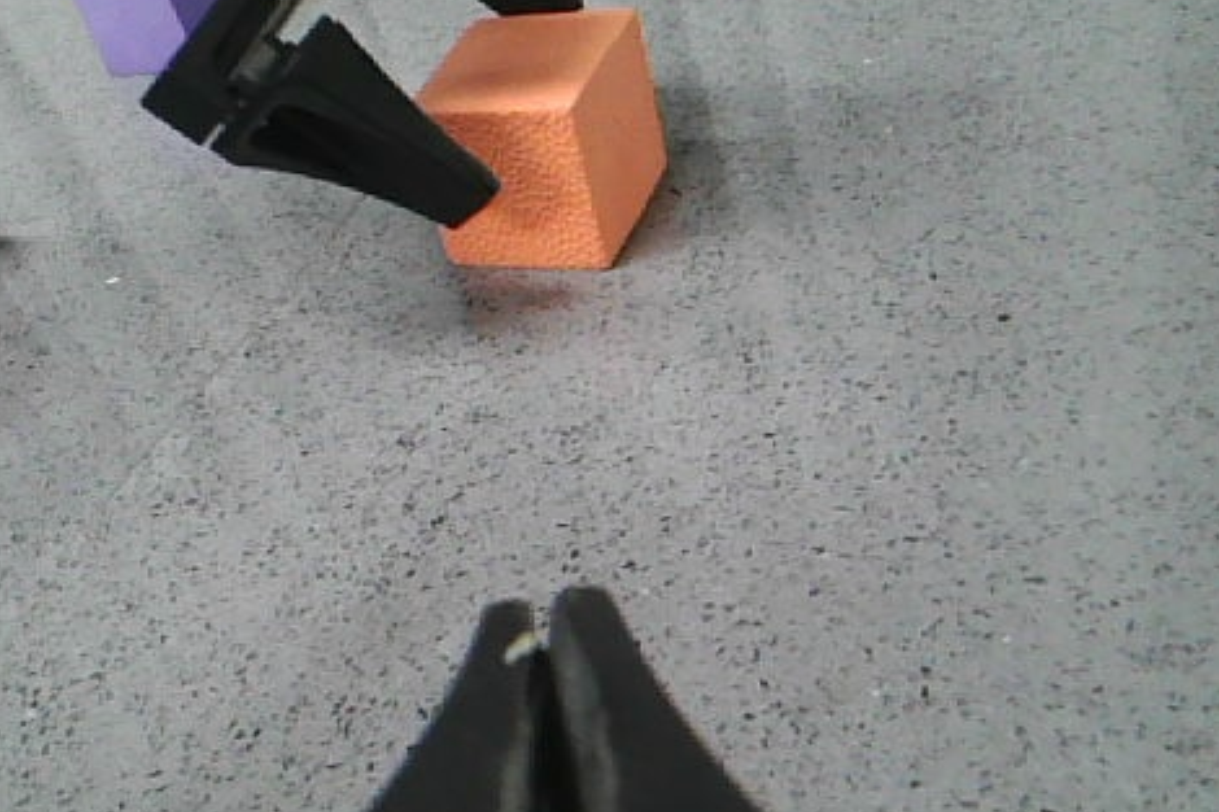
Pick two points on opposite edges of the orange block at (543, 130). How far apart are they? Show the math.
True size: about 8.2 cm
Edge pixels: (532, 17), (557, 268)
Size in pixels = sqrt((557 - 532)^2 + (268 - 17)^2) = 252 px
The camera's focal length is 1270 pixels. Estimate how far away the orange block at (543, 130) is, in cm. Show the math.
Depth = focal length * true size / size in pixels = 1270 * 8.2 / 252 = 41.3 cm
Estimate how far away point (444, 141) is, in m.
0.360
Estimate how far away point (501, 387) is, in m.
0.371
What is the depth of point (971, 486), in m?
0.301
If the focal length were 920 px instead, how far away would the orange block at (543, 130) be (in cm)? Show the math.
Depth = focal length * true size / size in pixels = 920 * 8.2 / 252 = 29.9 cm
